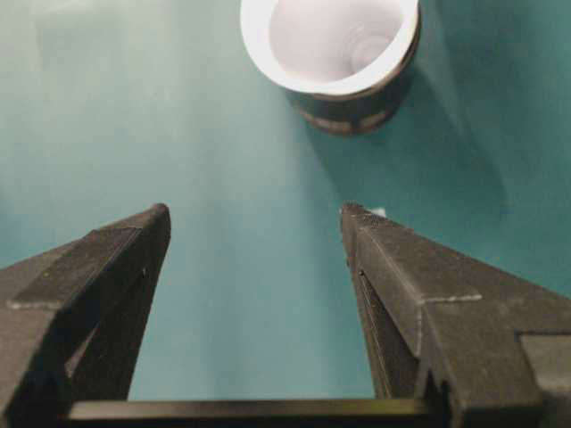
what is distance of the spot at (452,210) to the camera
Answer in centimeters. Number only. 30.8
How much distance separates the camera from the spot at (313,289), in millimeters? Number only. 313
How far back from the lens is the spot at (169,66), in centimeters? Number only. 34.6
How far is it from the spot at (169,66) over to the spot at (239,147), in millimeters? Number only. 68
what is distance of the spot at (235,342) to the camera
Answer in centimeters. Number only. 31.5
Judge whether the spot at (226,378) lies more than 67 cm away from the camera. no
